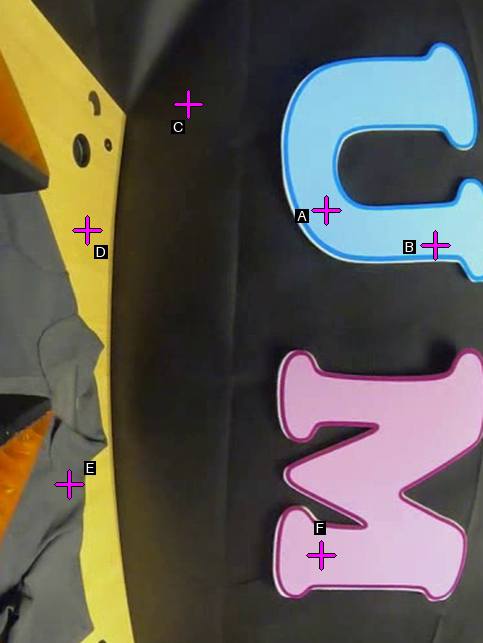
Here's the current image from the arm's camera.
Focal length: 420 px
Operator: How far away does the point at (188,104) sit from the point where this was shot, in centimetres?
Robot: 58.8
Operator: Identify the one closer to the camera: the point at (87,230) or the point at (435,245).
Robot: point at (435,245)
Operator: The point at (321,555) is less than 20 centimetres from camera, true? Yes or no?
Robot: no
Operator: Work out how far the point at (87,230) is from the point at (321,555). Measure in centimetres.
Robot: 60.1
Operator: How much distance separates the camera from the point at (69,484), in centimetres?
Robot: 50.5
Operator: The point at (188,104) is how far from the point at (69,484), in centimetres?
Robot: 60.7
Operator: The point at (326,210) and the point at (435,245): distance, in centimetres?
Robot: 16.5
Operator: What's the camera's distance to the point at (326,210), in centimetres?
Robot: 50.2
